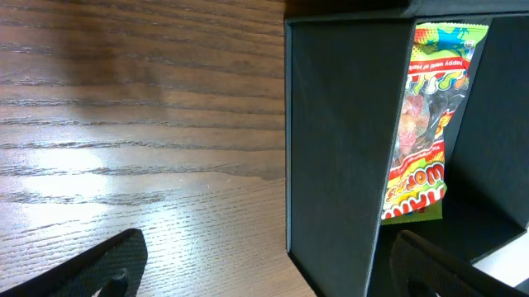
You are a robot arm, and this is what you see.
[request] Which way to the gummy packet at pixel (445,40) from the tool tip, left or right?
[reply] I'd say right.
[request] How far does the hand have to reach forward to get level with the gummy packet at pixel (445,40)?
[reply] Around 126 mm forward.
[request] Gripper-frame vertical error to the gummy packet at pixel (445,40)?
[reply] Moving 59 mm up aligns it.
